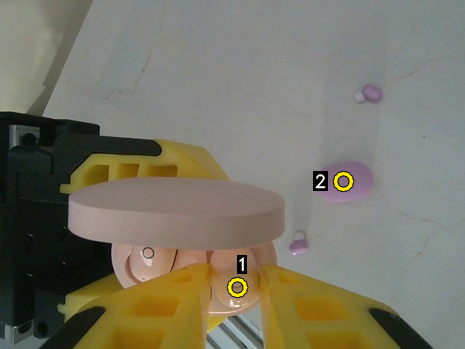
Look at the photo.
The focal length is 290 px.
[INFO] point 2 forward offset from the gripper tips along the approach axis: 199 mm.
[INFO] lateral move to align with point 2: Right: 116 mm.
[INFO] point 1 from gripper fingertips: 6 mm.
